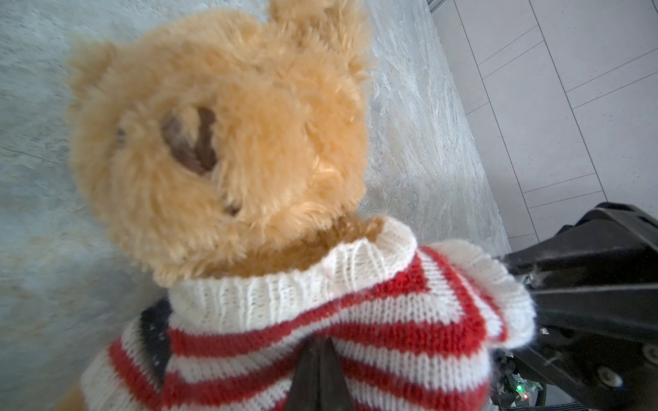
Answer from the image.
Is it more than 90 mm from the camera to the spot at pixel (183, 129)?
no

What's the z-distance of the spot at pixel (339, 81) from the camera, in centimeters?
8.9 cm or so.

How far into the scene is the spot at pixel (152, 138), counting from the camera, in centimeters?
I'd estimate 6.2 cm.

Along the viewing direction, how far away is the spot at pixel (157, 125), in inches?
About 2.4 in from the camera.

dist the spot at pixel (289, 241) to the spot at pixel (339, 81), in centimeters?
Roughly 6.1 cm in a straight line.

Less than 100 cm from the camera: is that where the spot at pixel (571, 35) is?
yes

